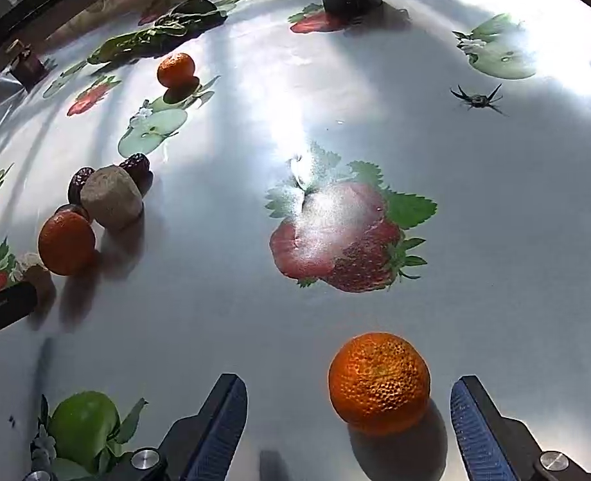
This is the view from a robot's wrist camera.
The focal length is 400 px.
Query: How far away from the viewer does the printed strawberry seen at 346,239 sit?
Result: Roughly 0.165 meters from the viewpoint.
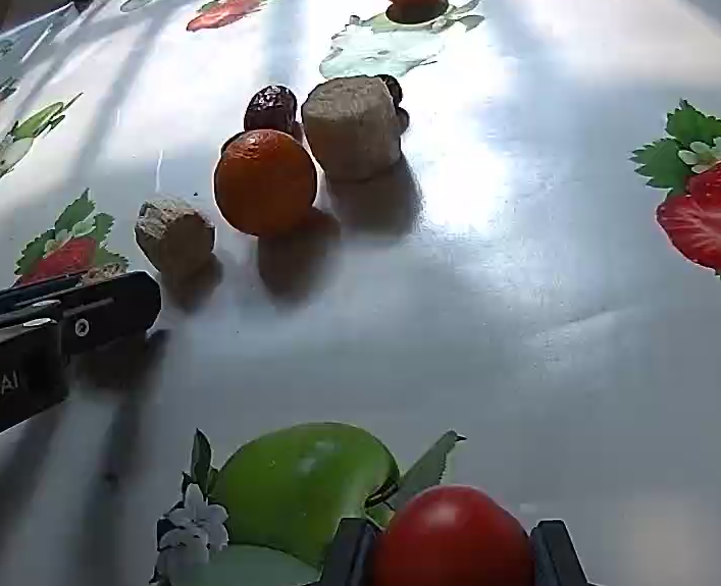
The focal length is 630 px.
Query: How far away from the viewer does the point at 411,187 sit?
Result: Roughly 0.208 meters from the viewpoint.
